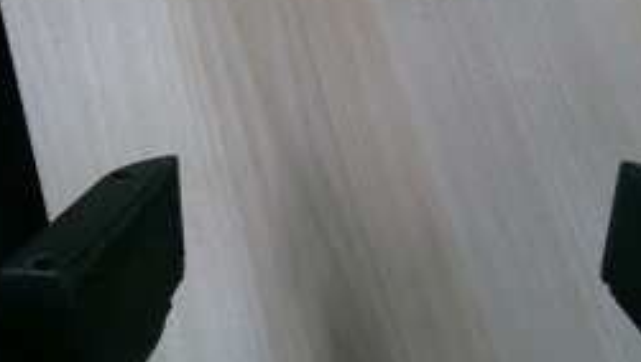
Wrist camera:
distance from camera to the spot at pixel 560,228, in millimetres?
154 mm

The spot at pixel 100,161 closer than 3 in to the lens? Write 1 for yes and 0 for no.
0

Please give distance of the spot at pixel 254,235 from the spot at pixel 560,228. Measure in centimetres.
8.6 cm

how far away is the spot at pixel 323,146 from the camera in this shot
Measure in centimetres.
15.9 cm

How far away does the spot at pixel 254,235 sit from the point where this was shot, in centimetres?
15.7 cm

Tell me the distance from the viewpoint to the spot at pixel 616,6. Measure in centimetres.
15.9 cm

